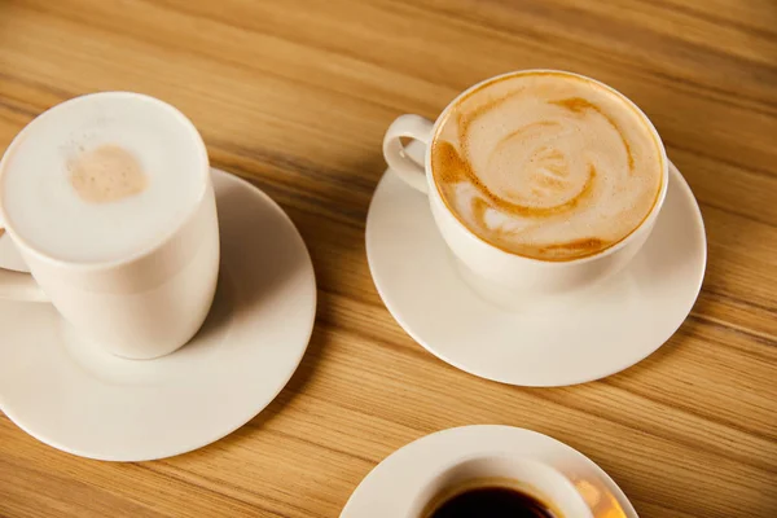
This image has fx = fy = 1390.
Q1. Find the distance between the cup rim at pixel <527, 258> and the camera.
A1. 56.7 centimetres.

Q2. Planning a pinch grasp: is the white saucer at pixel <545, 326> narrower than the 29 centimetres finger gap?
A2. Yes.

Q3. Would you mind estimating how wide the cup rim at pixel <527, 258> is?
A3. 9.9 centimetres.

